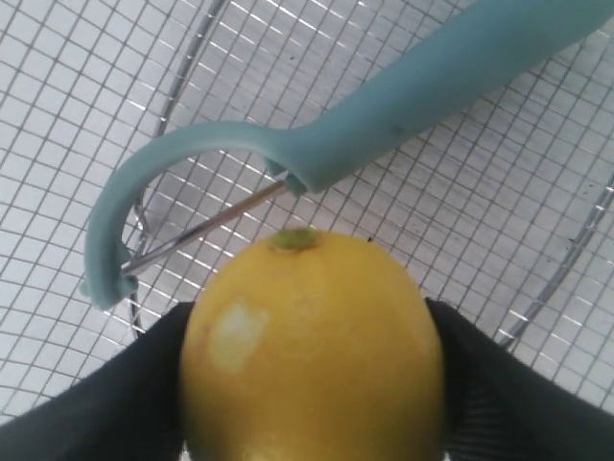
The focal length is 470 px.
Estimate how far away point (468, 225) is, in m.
0.147
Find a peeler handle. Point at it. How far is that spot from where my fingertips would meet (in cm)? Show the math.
Where the fingertips would meet: pixel (312, 335), depth ≈ 12.0 cm
Peeler handle: pixel (493, 40), depth ≈ 13.2 cm
Forward = object depth - fingertip depth = 13.2 - 12.0 = 1.2 cm
Right of the fingertips ≈ 5.0 cm
Down from the fingertips ≈ -7.8 cm
Straight-line distance = √(forward² + right² + down²) = √(1.2² + 5.0² + (-7.8)²) = 9.3 cm
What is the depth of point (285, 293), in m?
0.093
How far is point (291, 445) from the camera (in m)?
0.084
